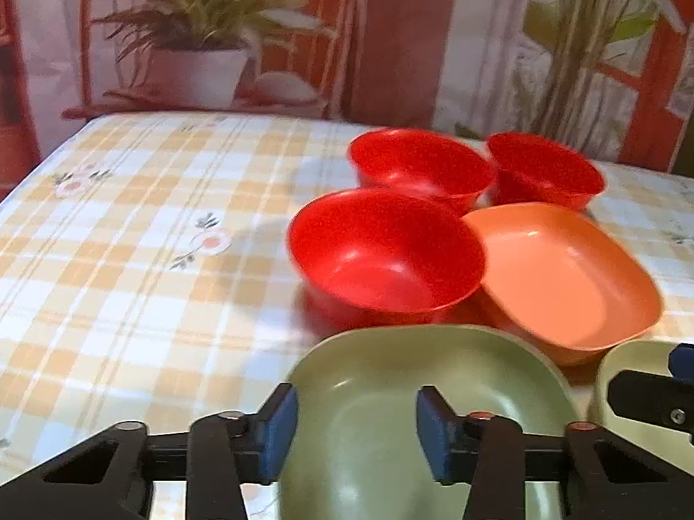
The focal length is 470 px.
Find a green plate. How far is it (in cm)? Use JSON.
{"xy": [355, 466], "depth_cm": 21.8}
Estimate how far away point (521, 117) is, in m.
0.60
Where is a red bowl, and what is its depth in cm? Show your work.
Location: (406, 160)
Endpoints: (349, 145), (491, 185)
Size in pixels = √((491 - 349)² + (185 - 145)²) = 148 px
True size ≈ 11.8 cm
Distance = focal length · true size / size in pixels = 470 · 11.8 / 148 = 37.5 cm
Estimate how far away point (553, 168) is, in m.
0.43
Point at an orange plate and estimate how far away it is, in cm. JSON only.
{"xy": [562, 283], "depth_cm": 33.4}
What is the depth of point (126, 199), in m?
0.37
